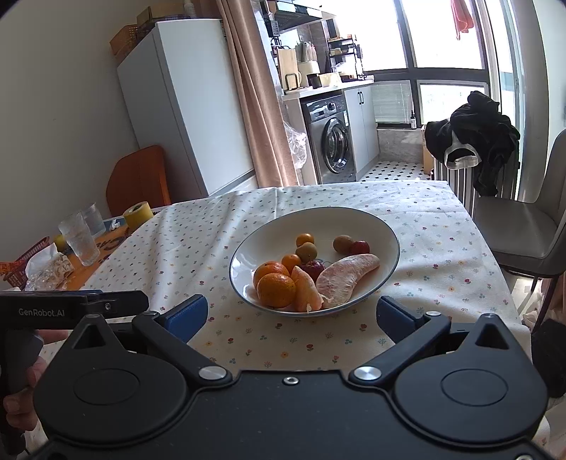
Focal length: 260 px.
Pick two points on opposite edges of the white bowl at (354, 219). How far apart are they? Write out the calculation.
Actual size ≈ 20.2 cm
Edge pixels: (230, 283), (399, 241)
Apparent size = √((399 - 230)² + (283 - 241)²) = 174 px
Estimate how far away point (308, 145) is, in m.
1.670
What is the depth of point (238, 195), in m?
0.596
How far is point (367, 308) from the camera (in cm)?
26.5
